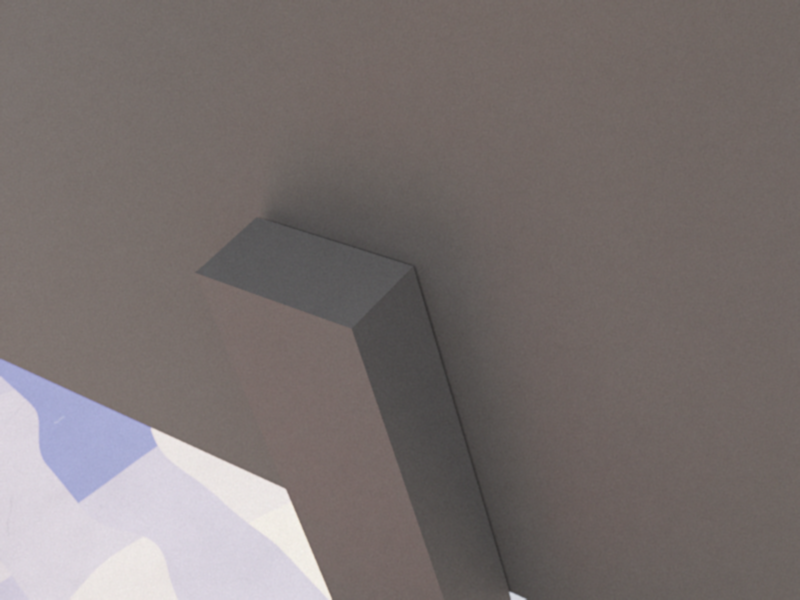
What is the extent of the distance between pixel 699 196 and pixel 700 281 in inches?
0.92

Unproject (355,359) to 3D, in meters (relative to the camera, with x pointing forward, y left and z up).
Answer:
(0.370, 0.011, -0.015)

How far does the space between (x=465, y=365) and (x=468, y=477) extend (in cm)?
4.4

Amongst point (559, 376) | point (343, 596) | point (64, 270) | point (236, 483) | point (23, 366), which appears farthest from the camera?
point (236, 483)

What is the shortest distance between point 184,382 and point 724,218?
258mm

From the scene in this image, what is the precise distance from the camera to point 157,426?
55.1cm

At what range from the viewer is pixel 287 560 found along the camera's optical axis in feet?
2.269

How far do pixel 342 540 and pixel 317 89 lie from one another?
0.152 m

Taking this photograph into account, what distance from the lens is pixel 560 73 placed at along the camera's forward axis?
299 millimetres

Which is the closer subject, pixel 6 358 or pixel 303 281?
pixel 303 281

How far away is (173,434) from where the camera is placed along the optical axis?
546mm

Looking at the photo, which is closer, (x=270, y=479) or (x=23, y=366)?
(x=270, y=479)

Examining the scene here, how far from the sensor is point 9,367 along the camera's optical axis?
2.796 feet

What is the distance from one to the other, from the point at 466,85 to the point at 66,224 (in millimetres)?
210

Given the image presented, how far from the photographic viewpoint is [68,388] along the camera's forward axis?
58.3 cm

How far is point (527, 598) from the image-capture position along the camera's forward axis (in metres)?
0.454

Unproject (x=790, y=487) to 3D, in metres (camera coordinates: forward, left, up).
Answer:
(0.339, -0.088, -0.042)

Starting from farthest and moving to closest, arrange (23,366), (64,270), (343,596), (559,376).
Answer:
(23,366) → (64,270) → (343,596) → (559,376)

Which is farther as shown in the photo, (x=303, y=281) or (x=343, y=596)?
(x=343, y=596)

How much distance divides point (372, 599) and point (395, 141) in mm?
170

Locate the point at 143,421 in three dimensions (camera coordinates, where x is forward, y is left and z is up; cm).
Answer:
(55.6, 9.5, -4.5)

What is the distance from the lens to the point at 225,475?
2.441 feet

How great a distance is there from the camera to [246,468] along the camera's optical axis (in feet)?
1.721
